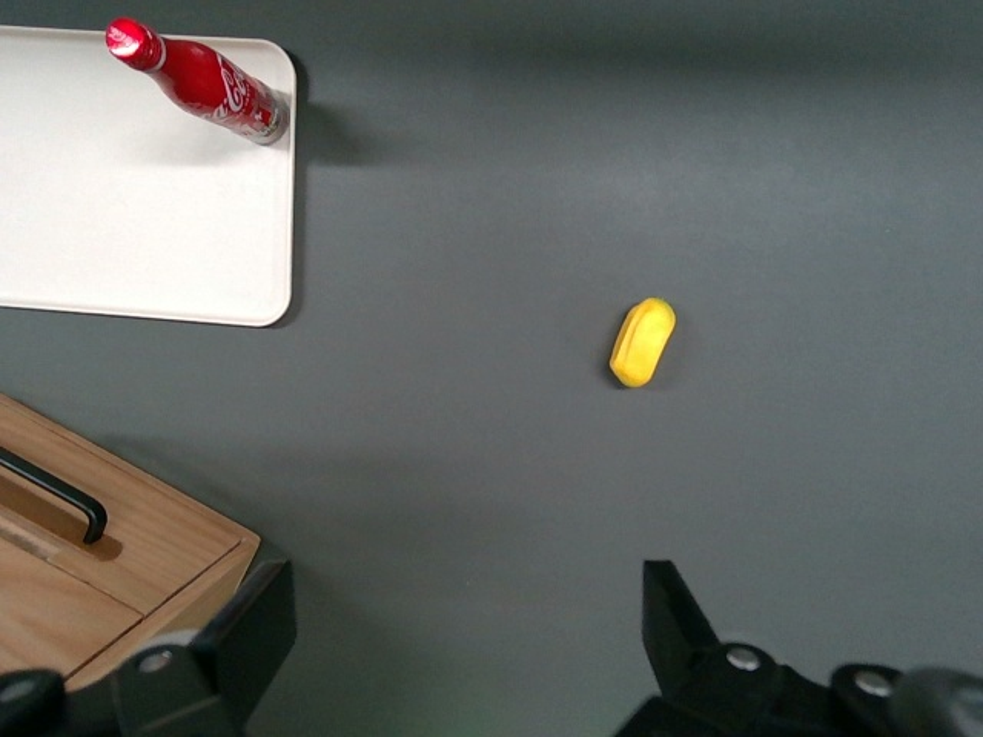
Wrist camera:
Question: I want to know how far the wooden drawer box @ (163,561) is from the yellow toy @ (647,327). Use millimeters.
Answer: Somewhere around 478 mm.

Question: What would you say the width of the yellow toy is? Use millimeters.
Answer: Something like 38 mm.

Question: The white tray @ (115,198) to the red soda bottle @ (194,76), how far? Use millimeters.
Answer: Approximately 223 mm.

